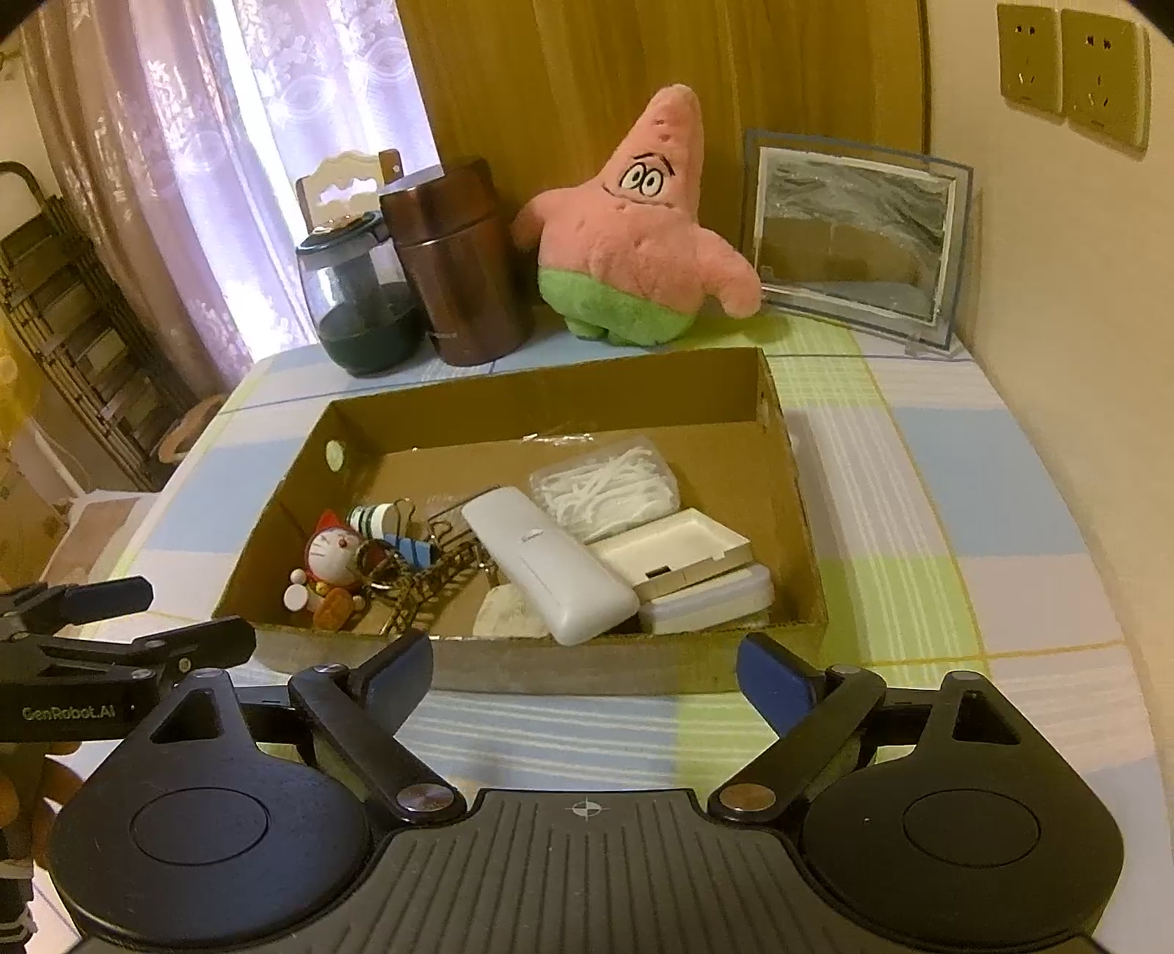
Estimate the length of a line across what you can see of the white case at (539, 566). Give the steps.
Real size ~ 3.4 cm
Opposite edges: (516, 585), (574, 540)
Size in pixels = sqrt((574 - 516)**2 + (585 - 540)**2) = 73 px
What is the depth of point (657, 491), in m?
0.327
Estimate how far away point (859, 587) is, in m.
0.284
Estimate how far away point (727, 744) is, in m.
0.242
